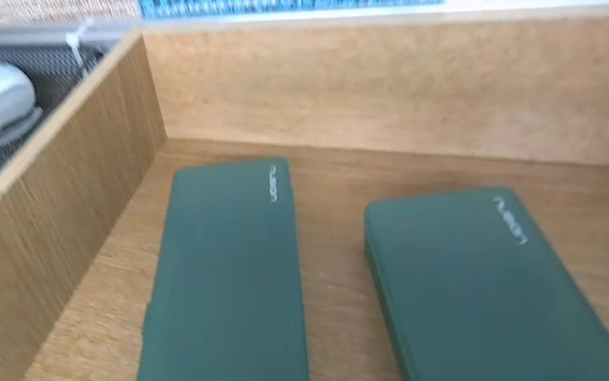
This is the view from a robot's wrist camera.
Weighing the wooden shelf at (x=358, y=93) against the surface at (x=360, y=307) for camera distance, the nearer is the surface at (x=360, y=307).
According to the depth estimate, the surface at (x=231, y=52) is twenty-nine centimetres from the camera.
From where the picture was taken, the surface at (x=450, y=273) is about twenty-one centimetres away.
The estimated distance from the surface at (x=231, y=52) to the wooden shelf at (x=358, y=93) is eight centimetres.
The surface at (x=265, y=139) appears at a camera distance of thirty-two centimetres.
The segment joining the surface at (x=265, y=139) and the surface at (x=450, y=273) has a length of fifteen centimetres.
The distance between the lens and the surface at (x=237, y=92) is thirty centimetres.
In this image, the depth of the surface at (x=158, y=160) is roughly thirty-one centimetres.
